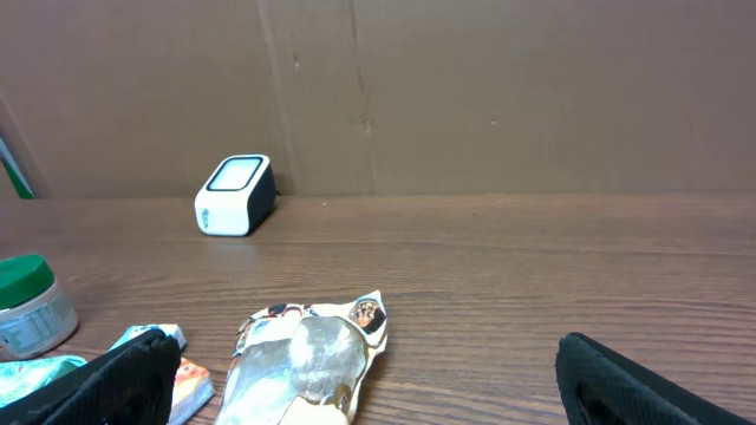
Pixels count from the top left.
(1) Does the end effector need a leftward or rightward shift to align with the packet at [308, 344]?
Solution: left
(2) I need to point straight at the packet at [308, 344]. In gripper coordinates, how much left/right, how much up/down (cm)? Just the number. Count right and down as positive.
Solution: -5.3, 15.0
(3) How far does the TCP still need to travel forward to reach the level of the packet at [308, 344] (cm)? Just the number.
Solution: 15.9
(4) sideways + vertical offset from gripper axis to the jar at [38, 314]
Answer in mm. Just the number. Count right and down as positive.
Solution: -326, 172
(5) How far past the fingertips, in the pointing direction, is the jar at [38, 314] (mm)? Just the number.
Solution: 218
